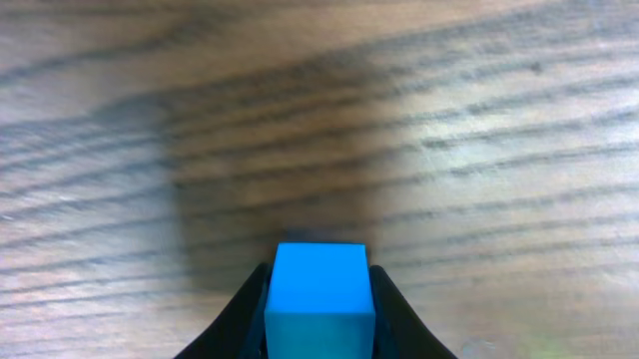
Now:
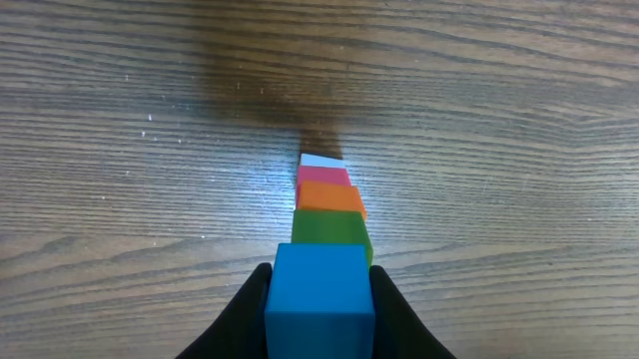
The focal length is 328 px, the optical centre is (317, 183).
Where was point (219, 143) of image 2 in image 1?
out of view
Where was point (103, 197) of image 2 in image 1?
out of view
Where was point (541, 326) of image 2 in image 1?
[531, 272]
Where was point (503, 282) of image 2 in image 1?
[398, 149]
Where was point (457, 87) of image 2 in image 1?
out of view
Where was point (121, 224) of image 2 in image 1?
out of view
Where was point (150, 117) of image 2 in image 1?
out of view
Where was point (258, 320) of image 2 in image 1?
on the gripper
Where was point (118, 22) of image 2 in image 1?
out of view
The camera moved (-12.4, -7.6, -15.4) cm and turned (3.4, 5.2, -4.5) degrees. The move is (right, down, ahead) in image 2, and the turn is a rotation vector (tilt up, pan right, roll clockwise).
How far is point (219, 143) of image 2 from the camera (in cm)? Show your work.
Match in image 1: out of view, so can't triangulate
Depth by eye ≈ 19.2 cm
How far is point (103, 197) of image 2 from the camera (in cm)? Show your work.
Match in image 1: out of view, so can't triangulate
Depth by eye ≈ 20.2 cm
